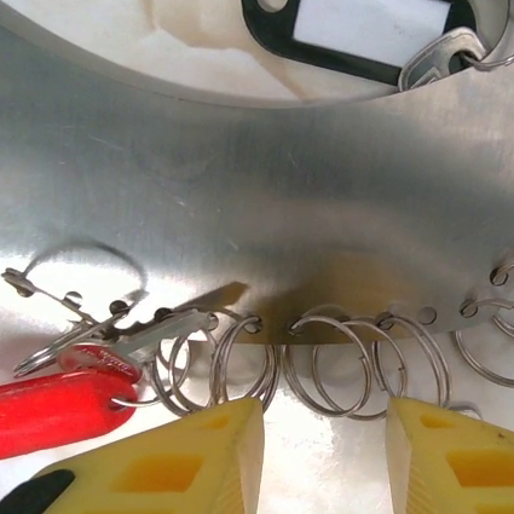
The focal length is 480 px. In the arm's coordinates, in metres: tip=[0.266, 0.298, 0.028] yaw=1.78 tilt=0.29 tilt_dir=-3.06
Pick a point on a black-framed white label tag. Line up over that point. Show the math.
Black-framed white label tag: pixel (345, 12)
Where the gripper would land: (322, 374)
Gap right in the image ≈ 0.005 m
Gap up in the image ≈ 0.081 m
Image right, in the arm's axes = (cos(yaw), sin(yaw)) = (cos(1.78), sin(1.78)) = (-0.208, 0.978)
Image up, in the arm's axes = (-sin(yaw), cos(yaw)) = (-0.978, -0.208)
Move = gap right × image right + gap up × image up = 0.005 × (-0.208, 0.978) + 0.081 × (-0.978, -0.208) = (-0.080, -0.012) m
Target = tip + move = (0.266, 0.298) + (-0.080, -0.012) = (0.186, 0.286) m
Distance to move = √((-0.080)² + (-0.012)²) = 0.081 m
Lined up to begin with (within 0.02 m)? 0.081 ≥ 0.02, so no
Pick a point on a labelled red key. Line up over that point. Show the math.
Labelled red key: pixel (30, 416)
Where the gripper would land: (322, 374)
Gap right in the image ≈ -0.063 m
Gap up in the image ≈ -0.003 m
Image right, in the arm's axes = (cos(yaw), sin(yaw)) = (cos(1.78), sin(1.78)) = (-0.208, 0.978)
Image up, in the arm's axes = (-sin(yaw), cos(yaw)) = (-0.978, -0.208)
Move = gap right × image right + gap up × image up = -0.063 × (-0.208, 0.978) + (-0.003) × (-0.978, -0.208) = (0.016, -0.061) m
Target = tip + move = (0.266, 0.298) + (0.016, -0.061) = (0.282, 0.237) m
Distance to move = √(0.016² + (-0.061)²) = 0.063 m
Lined up to begin with (within 0.02 m)? 0.063 ≥ 0.02, so no
